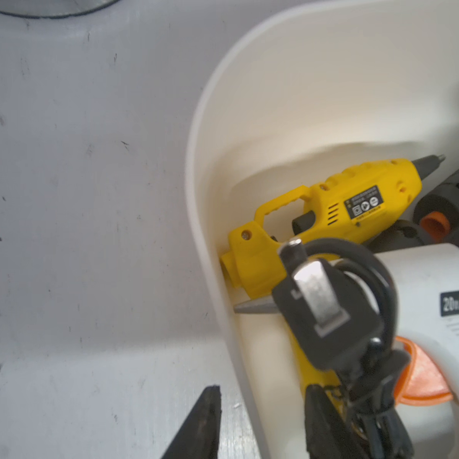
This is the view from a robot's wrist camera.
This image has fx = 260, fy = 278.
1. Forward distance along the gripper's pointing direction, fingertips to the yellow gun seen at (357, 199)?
approx. 6 cm
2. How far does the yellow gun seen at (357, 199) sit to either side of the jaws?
6 cm to the right
